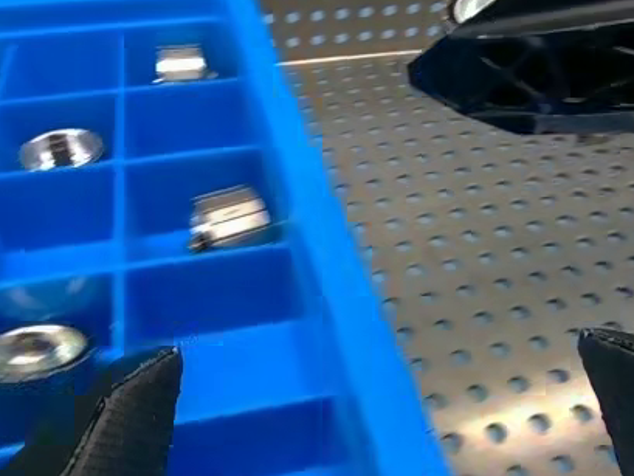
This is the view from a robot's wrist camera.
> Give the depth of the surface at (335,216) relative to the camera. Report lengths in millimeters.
Approx. 169 mm
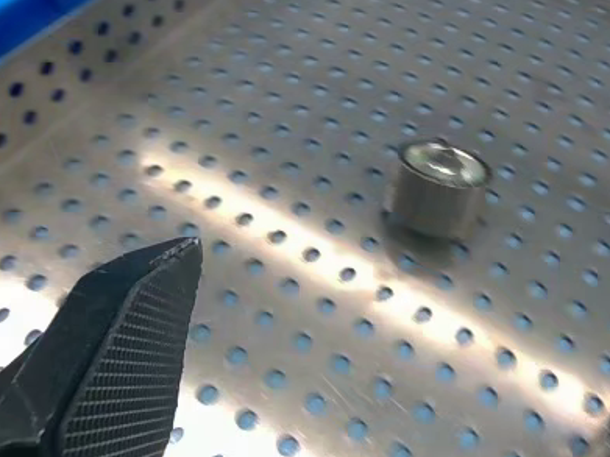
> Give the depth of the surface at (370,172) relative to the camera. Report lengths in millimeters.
Approx. 298 mm
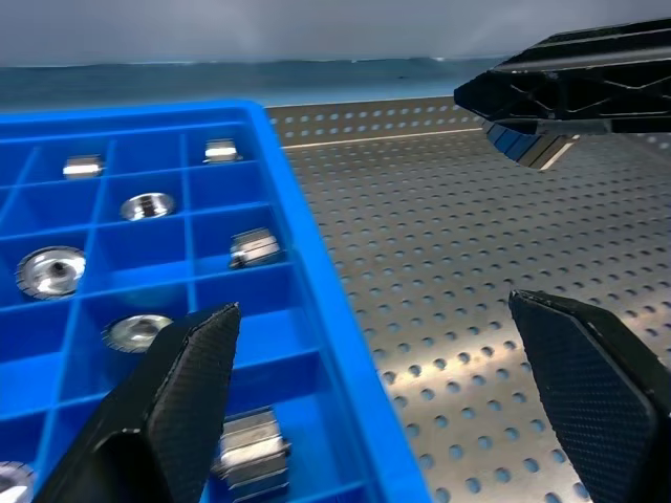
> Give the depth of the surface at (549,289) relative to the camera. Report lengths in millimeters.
Approx. 292 mm
